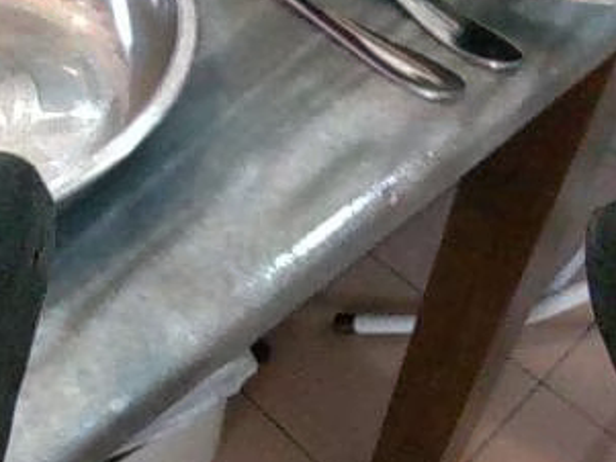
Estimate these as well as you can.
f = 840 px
* **measured depth of the spot at [396, 189]:** 22.0 cm
* **the spot at [469, 297] compared to the spot at [303, 242], nearer:** the spot at [303, 242]
* **the spot at [89, 74] → the spot at [396, 189] length:** 9.2 cm
* **which farther the spot at [557, 456] or the spot at [89, 74]:** the spot at [557, 456]
